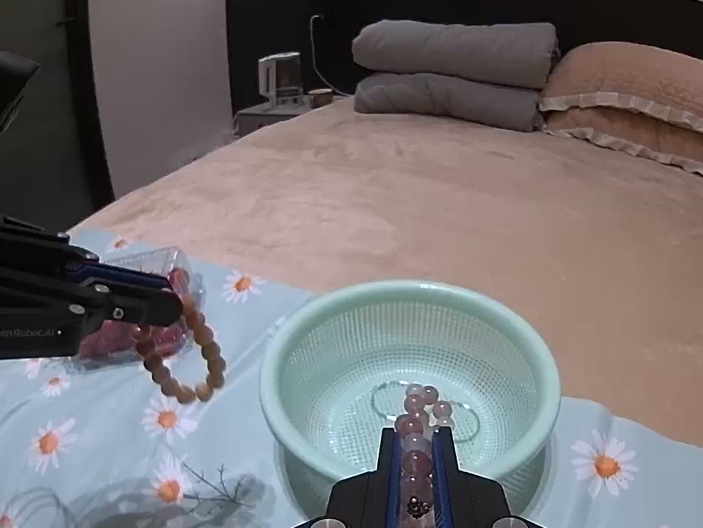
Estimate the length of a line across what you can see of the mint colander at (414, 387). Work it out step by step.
Physical size ≈ 20.4 cm
Edge pixels: (261, 371), (558, 402)
Apparent size = √((558 − 261)² + (402 − 371)²) = 299 px
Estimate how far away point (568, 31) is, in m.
1.31
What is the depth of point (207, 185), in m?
0.82
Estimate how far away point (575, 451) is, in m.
0.34
